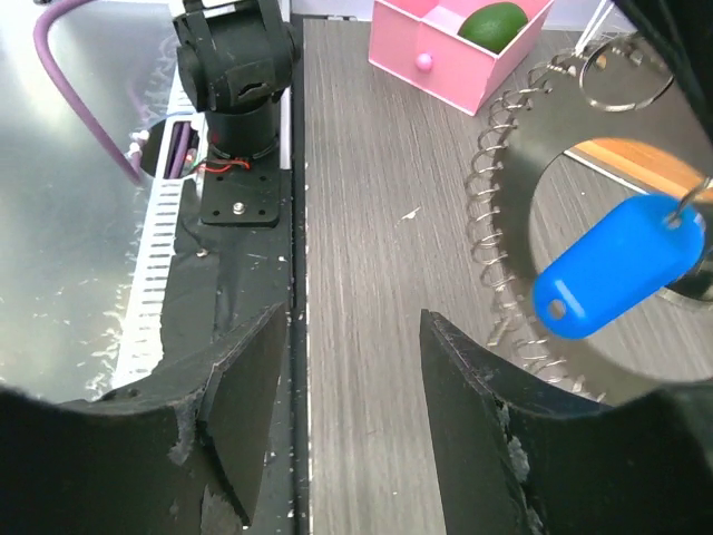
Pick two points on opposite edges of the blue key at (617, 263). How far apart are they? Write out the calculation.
Real size ≈ 2.1 cm
Opposite edges: (594, 227), (641, 300)
Size in pixels = √((641 − 594)² + (300 − 227)²) = 87 px
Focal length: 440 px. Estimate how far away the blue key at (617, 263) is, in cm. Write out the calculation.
Distance = focal length × real size / size in pixels = 440 × 2.1 / 87 = 10.6 cm
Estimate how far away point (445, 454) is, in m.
0.104
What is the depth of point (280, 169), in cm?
42.3
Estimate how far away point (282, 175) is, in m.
0.425
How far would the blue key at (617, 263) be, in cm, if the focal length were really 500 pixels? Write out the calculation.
Distance = focal length × real size / size in pixels = 500 × 2.1 / 87 = 12.1 cm
